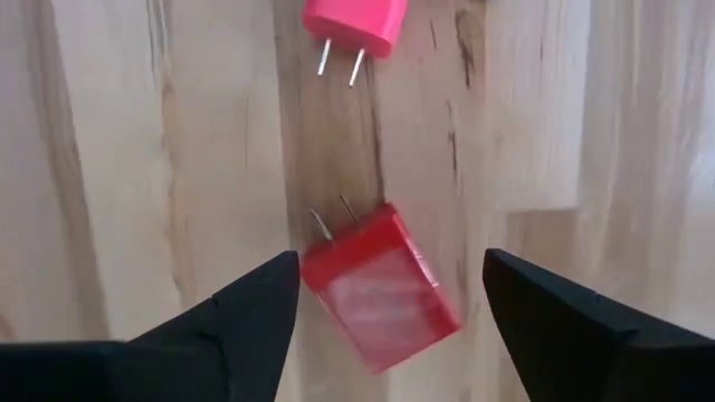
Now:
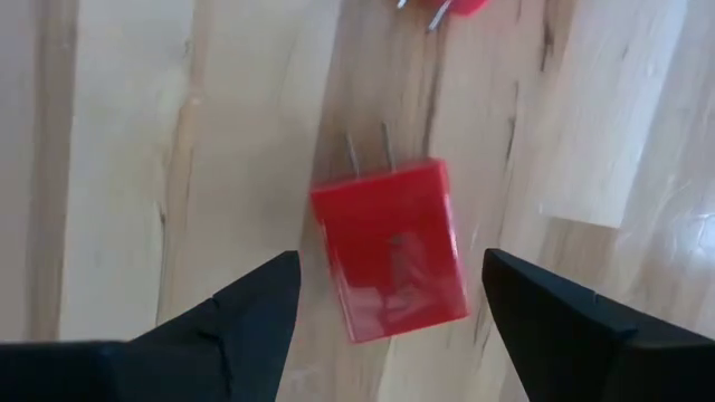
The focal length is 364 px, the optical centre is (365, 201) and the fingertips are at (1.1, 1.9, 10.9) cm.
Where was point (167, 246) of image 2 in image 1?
[184, 303]
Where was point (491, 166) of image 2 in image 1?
[441, 180]
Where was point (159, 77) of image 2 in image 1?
[147, 166]
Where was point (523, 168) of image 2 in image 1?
[472, 174]
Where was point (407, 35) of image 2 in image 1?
[341, 85]
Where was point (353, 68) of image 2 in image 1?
[301, 128]
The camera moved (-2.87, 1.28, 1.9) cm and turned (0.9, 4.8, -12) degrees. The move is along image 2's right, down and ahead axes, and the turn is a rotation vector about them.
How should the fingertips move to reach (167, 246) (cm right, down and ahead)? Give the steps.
Match in image 1: (184, 303)
Lens distortion: small
With the camera's turn undone = (184, 303) rotated by (-0.9, -4.8, 12) degrees = (124, 269)
Disparity in x = 124 - 167 = -43 px
Pixels from centre = 124 - 365 = -241 px
Depth = (focal length * move right - pixels from centre * move ahead) / disparity = (364 * (-2.87) - (-241) * 1.9) / (-43) = (-1044.68 - (-457.9)) / (-43) = -586.78 / (-43) = 13.6 cm
Right of the camera = (x - centre x) * depth / focal length = (167 - 365) * 13.6 / 364 = -7.4 cm
Down from the camera = (y - centre y) * depth / focal length = (246 - 201) * 13.6 / 364 = 1.7 cm
From the fingertips = (right, down, depth) - fingertips = (-7.4, 1.7, 13.6) - (1.1, 1.9, 10.9) = (-8.5, -0.2, 2.7) cm
Between the fingers? no
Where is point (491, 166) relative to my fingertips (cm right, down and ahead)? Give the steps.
Match in image 1: (441, 180)
Lens distortion: small
With the camera's turn undone = (441, 180) rotated by (-0.9, -4.8, 12) degrees = (412, 199)
Disparity in x = 412 - 491 = -79 px
Pixels from centre = 412 - 365 = 47 px
Depth = (focal length * move right - pixels from centre * move ahead) / disparity = (364 * (-2.87) - 47 * 1.9) / (-79) = (-1044.68 - 89.3) / (-79) = -1133.98 / (-79) = 14.4 cm
Right of the camera = (x - centre x) * depth / focal length = (491 - 365) * 14.4 / 364 = 5.0 cm
Down from the camera = (y - centre y) * depth / focal length = (166 - 201) * 14.4 / 364 = -1.4 cm
From the fingertips = (right, down, depth) - fingertips = (5.0, -1.4, 14.4) - (1.1, 1.9, 10.9) = (3.9, -3.3, 3.5) cm
Between the fingers? no
